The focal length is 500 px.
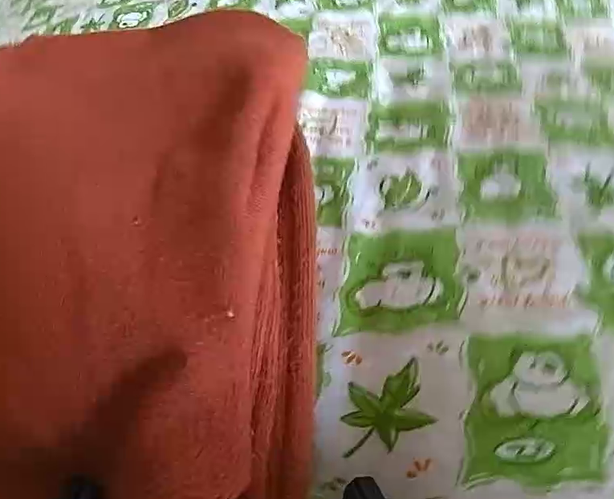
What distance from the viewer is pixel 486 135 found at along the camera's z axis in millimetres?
207

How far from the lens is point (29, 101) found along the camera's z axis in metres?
0.219

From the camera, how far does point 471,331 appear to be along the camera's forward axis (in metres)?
0.135

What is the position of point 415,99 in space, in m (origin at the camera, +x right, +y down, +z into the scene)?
(0.056, -0.077, 0.239)

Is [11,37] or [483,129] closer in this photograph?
[483,129]

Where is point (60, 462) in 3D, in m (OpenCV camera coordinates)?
(-0.056, 0.047, 0.094)

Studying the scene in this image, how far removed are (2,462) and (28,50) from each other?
0.918 feet

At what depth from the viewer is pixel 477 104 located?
0.746 ft

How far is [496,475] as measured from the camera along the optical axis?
0.101 meters

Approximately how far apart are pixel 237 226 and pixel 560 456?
0.101 meters

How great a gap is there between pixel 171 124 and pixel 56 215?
0.056m

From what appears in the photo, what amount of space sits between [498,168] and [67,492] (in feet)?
0.608

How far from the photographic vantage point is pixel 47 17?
38.5 cm

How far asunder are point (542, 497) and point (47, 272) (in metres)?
0.141

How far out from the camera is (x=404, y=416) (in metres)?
0.122

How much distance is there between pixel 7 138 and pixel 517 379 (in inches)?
8.55

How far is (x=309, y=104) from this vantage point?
244mm

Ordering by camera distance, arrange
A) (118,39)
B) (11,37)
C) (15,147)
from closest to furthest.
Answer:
(15,147) < (118,39) < (11,37)

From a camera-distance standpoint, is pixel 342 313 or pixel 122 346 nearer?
pixel 122 346

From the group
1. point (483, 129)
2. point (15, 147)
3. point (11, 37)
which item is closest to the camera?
point (15, 147)

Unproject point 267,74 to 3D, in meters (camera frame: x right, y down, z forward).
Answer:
(-0.012, -0.066, 0.178)

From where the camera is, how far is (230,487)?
8.6 centimetres

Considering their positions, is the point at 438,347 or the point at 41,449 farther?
the point at 438,347
